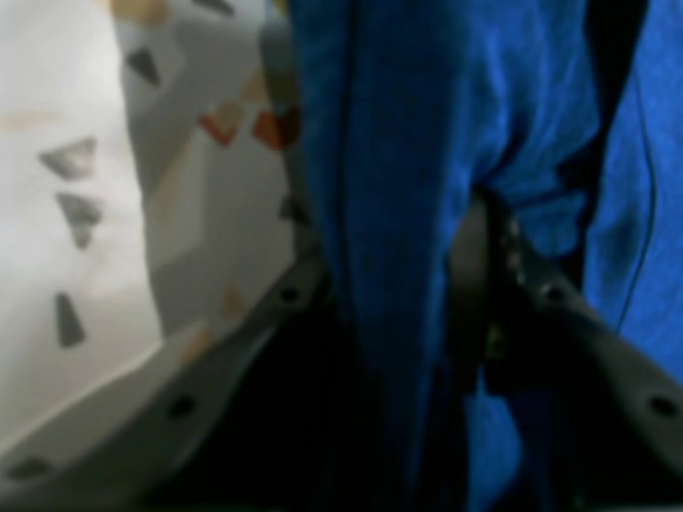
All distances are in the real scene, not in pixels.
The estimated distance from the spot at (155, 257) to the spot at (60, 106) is 1.2 in.
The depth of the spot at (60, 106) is 3.8 in.
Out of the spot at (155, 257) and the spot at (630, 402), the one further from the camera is the spot at (155, 257).
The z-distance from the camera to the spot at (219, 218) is 4.3 in.
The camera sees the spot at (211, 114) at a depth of 4.2 in.
